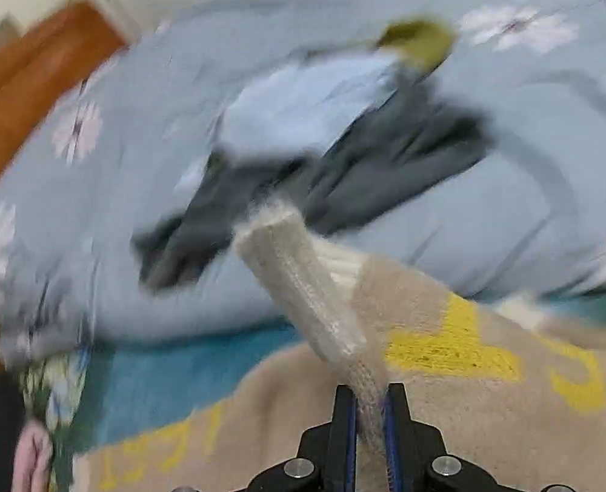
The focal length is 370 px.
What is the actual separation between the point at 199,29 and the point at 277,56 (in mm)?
337

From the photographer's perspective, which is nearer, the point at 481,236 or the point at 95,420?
the point at 481,236

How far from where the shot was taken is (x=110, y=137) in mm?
741

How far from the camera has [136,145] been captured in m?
0.740

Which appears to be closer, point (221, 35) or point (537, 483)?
point (537, 483)

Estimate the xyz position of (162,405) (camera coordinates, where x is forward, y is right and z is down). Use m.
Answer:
(0.388, -0.171, 0.178)

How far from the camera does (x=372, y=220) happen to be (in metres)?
0.316

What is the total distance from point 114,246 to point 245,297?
28.2 cm

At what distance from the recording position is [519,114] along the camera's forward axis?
316 millimetres

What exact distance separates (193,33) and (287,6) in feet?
0.988

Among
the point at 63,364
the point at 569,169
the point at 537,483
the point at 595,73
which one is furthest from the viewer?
the point at 63,364

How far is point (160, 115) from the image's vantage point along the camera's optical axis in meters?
0.782

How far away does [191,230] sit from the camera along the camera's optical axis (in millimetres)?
403

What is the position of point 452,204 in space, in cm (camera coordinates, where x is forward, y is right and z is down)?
(28.8, 12.1, -3.6)

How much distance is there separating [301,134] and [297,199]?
7.6cm

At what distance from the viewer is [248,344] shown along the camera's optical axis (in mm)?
369

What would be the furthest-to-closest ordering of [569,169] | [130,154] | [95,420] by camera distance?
[130,154], [95,420], [569,169]

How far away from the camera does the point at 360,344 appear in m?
0.122

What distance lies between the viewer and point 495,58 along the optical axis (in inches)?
16.58

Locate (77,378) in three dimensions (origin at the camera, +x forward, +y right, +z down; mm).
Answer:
(541, -409, 210)

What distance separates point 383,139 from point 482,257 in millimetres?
154

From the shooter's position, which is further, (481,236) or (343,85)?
(343,85)

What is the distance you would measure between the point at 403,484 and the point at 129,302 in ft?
1.451
